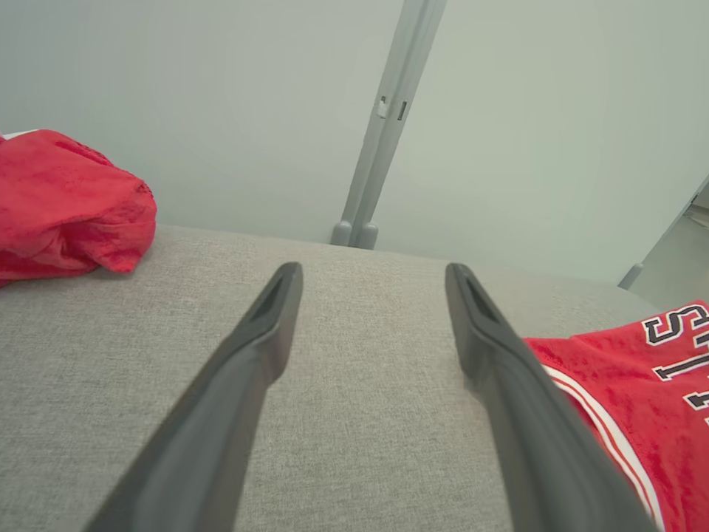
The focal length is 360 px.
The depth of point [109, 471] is 17 centimeters.
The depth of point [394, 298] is 35 centimeters.
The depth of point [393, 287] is 37 centimeters.
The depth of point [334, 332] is 29 centimeters.
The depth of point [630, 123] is 71 centimeters.
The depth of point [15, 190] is 22 centimeters.
